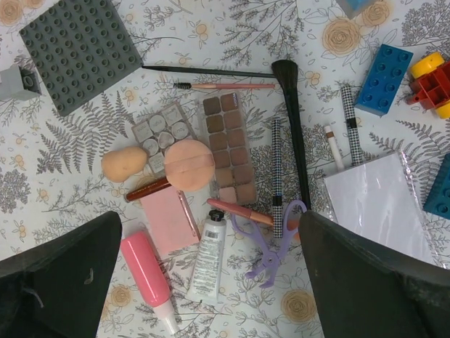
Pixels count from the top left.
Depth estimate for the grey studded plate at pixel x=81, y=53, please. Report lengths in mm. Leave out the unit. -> 392
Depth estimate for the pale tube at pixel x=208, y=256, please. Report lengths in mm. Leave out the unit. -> 361
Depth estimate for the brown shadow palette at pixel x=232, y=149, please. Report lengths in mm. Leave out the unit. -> 361
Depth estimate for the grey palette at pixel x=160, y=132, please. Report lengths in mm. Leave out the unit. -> 373
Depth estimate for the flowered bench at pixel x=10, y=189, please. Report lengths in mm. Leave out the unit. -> 430
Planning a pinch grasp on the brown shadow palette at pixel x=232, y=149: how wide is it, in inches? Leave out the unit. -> 1.7
